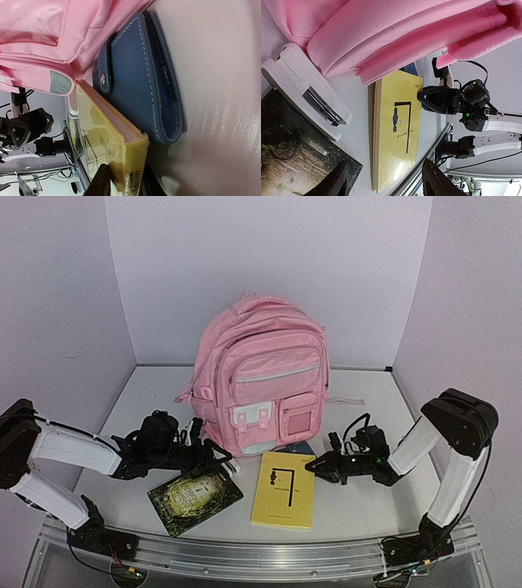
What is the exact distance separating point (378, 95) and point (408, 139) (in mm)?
129

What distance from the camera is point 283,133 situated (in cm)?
9.6

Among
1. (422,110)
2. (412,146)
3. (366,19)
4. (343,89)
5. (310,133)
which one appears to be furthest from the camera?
(422,110)

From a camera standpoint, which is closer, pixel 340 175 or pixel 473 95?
pixel 340 175

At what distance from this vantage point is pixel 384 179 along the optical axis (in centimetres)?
22.1

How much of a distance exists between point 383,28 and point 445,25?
0.039 metres

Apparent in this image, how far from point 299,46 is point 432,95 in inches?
11.71

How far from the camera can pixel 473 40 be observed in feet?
0.230

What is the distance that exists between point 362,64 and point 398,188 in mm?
294

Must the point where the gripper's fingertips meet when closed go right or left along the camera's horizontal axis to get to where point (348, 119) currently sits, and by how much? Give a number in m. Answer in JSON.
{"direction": "left", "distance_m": 0.043}

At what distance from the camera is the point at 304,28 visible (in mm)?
87

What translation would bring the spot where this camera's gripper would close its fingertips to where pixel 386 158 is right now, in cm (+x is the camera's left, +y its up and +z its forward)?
(0.4, -5.6, 12.7)

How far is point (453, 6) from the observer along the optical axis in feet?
0.171

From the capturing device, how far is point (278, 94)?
0.094 metres

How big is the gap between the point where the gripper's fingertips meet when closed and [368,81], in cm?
8.0

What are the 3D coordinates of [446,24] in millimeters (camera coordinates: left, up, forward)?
(-36, 43, 73)

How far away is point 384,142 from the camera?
0.702 feet

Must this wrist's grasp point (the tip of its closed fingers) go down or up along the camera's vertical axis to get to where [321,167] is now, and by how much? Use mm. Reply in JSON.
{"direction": "down", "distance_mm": 25}

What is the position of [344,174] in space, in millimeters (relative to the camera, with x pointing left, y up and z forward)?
(29, -53, 80)

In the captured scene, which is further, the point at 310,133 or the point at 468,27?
the point at 310,133

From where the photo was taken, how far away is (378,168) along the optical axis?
0.208 metres

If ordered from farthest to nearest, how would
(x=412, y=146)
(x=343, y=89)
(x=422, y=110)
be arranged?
(x=422, y=110), (x=412, y=146), (x=343, y=89)

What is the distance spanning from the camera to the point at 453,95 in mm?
310

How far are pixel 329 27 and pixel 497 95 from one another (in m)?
0.746

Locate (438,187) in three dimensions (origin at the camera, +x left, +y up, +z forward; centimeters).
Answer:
(-3.0, -5.3, 6.5)

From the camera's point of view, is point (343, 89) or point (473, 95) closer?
point (343, 89)

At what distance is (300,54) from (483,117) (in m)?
0.448
